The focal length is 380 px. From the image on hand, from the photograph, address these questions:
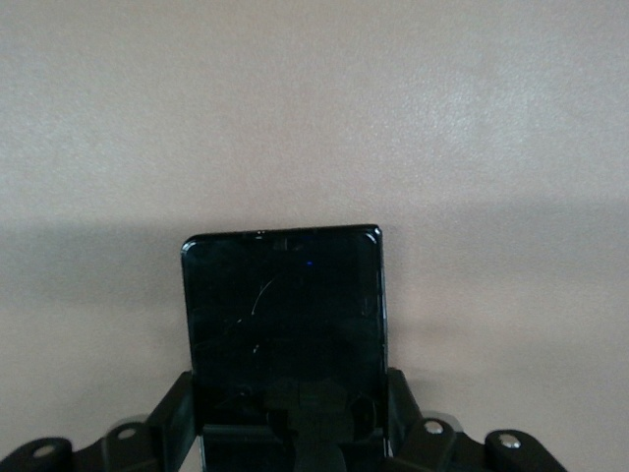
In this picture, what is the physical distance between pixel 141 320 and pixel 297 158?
84 mm

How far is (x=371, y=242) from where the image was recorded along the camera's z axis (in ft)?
0.429

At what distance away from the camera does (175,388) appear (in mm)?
138

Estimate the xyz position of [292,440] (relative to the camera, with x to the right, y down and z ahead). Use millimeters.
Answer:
(-9, 73, 139)

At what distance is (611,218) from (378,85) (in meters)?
0.100

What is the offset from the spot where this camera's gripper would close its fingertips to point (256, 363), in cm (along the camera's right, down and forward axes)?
(-1.2, -1.8, -2.7)

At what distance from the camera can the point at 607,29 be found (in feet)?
0.432

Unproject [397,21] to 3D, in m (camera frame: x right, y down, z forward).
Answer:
(0.028, -0.076, 0.131)

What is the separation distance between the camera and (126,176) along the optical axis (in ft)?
0.448

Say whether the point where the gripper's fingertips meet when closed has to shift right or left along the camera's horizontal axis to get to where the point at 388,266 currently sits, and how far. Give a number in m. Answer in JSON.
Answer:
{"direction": "right", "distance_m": 0.037}

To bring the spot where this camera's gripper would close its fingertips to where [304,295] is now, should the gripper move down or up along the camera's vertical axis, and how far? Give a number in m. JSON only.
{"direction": "up", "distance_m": 0.043}

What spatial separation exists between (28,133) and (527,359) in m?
0.203

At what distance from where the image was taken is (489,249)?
0.141m

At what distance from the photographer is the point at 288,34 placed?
0.131 meters

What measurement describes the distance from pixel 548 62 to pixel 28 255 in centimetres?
20.0

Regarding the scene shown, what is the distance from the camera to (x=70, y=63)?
131 mm

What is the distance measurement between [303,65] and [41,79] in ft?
0.300

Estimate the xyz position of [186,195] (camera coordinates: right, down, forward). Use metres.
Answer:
(-0.048, -0.016, 0.138)

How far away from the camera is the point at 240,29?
13.0 centimetres

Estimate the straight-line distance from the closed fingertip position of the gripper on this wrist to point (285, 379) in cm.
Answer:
3.0

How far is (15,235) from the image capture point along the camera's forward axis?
139mm

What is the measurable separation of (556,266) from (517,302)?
2.0 cm
